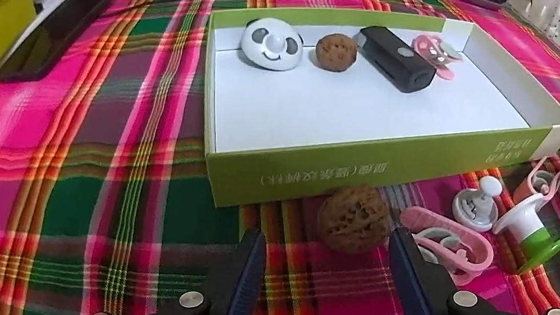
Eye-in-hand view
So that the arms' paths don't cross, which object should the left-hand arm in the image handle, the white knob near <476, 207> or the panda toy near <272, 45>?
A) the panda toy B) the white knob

A)

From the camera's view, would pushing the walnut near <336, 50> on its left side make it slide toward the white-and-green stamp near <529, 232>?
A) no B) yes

B)

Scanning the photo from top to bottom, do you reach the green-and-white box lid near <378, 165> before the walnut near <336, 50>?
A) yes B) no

B)

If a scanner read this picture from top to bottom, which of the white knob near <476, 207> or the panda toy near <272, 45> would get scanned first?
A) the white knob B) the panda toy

B)

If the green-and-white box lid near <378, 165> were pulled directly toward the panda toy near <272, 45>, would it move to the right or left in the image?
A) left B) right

A)

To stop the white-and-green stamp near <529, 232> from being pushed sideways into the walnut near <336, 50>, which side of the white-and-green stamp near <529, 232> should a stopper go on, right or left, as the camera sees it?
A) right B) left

B)

